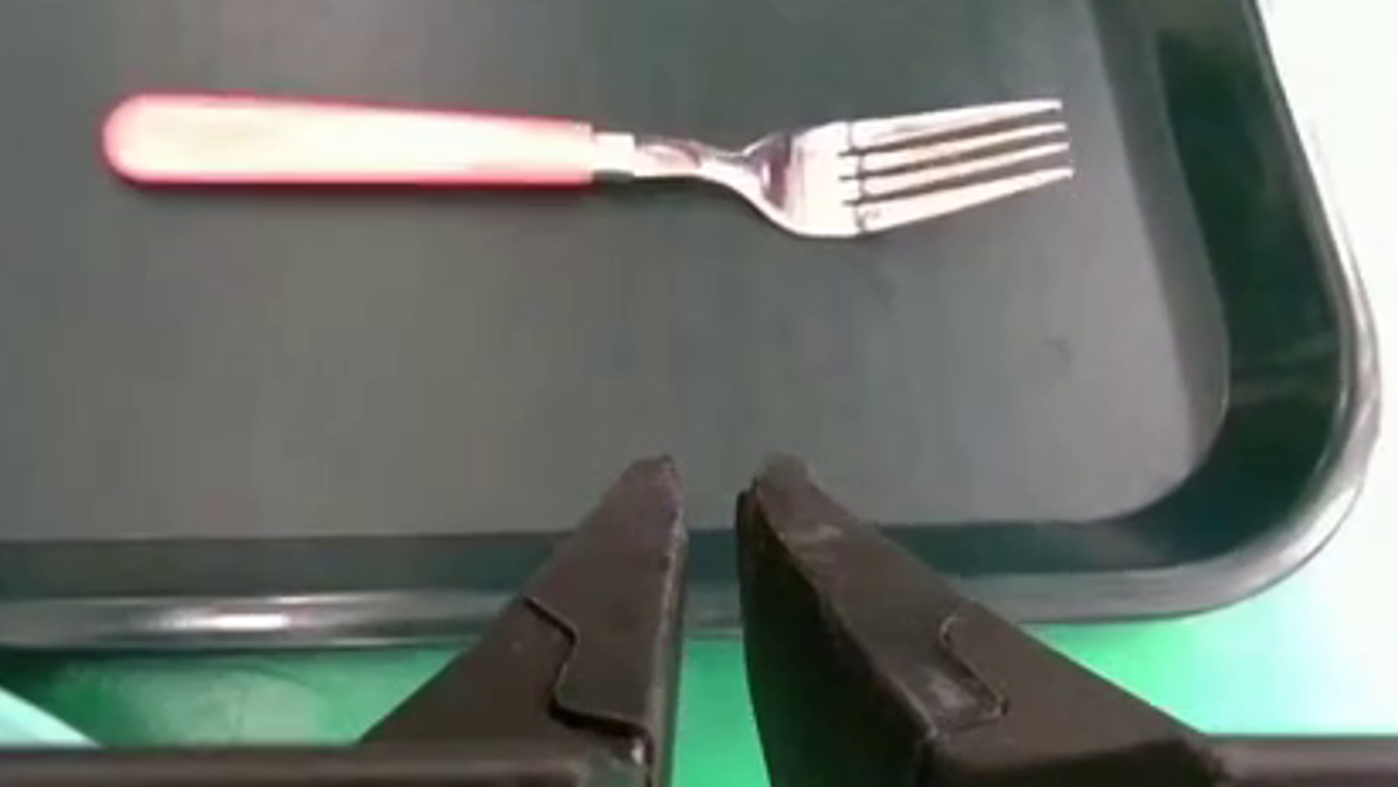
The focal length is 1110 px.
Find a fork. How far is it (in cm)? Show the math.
Location: (568, 147)
Endpoints: (110, 166), (1073, 170)
Apparent size = √((1073 - 110)² + (170 - 166)²) = 963 px
Physical size ≈ 21.1 cm
Depth = focal length · physical size / apparent size = 1110 · 21.1 / 963 = 24.3 cm
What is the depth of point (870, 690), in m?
0.069
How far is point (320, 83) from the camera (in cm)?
23.7
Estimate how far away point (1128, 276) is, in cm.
24.9
